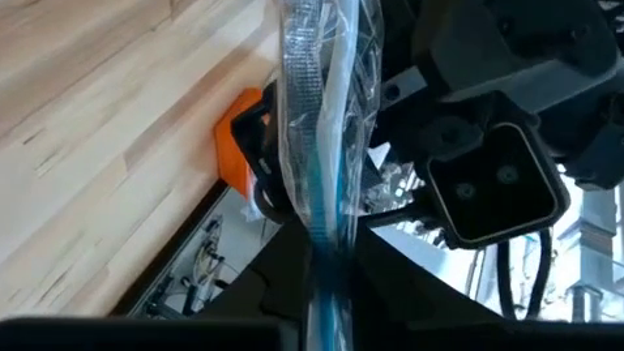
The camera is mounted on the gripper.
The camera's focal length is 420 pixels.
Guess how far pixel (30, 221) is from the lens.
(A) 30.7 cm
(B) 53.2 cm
A
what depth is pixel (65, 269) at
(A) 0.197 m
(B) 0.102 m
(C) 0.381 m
C
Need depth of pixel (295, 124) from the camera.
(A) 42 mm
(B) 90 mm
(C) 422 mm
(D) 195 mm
B
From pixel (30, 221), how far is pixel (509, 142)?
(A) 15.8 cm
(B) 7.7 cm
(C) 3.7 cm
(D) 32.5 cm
D
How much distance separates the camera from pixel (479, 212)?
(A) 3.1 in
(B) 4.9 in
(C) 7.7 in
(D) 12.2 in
C
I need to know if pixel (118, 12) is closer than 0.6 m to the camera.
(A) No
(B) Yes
B
